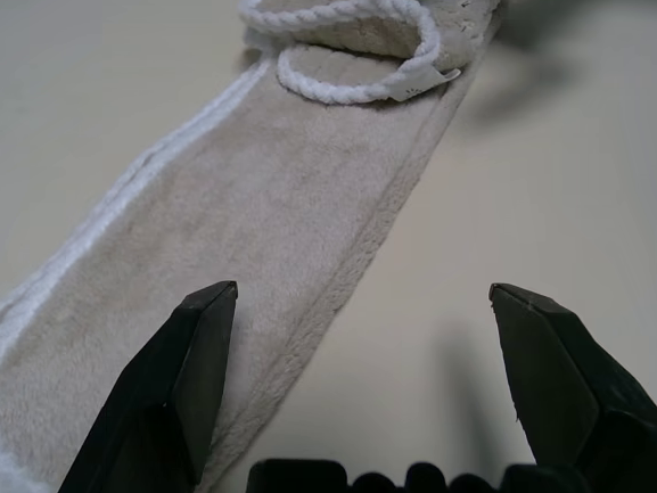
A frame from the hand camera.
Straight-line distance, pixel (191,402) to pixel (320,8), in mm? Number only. 208
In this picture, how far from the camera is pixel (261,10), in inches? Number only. 9.6
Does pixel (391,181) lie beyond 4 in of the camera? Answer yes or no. yes
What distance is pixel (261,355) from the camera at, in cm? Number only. 15.9
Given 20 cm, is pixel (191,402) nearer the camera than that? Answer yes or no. yes
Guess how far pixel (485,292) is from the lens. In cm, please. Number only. 17.5
